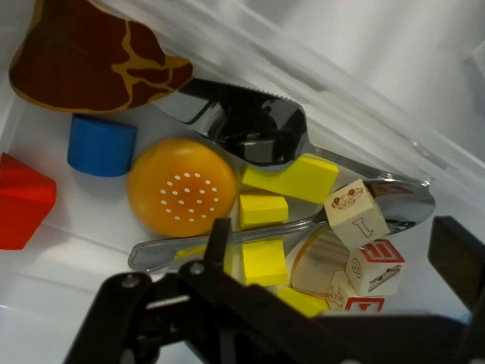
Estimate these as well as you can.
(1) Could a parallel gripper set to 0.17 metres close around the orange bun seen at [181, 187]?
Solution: Yes.
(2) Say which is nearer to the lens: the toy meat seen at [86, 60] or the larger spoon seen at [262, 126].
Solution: The toy meat is closer to the camera.
